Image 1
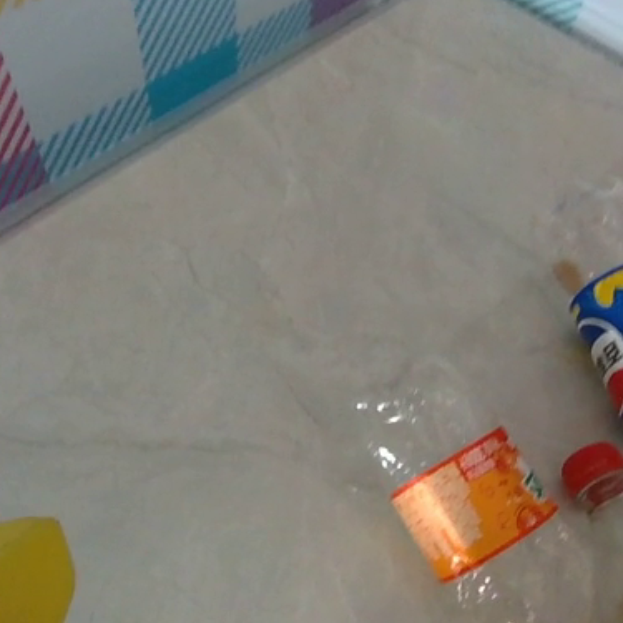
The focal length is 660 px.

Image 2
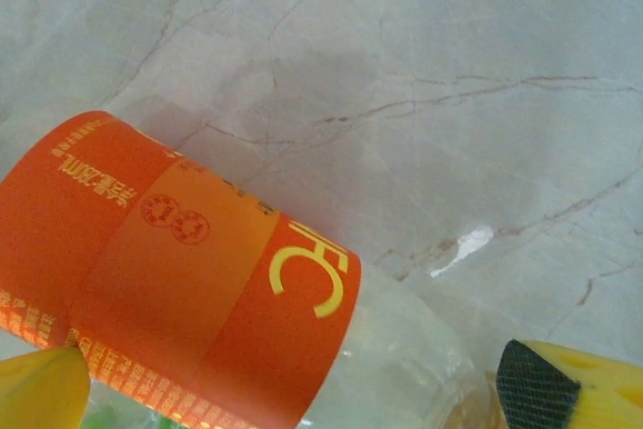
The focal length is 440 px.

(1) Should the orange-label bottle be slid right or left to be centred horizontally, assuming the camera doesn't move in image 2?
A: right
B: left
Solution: A
